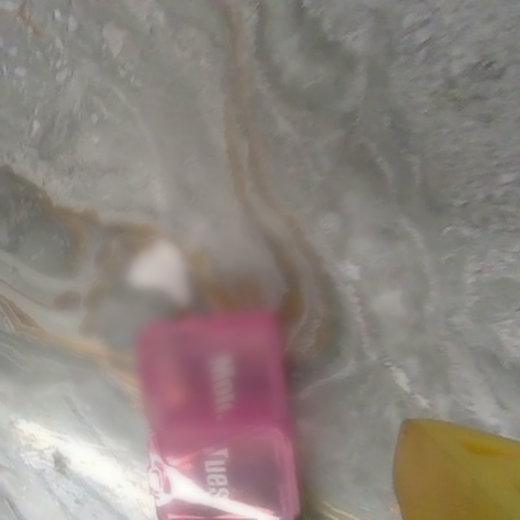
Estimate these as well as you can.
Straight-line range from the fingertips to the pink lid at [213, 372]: 67 millimetres.
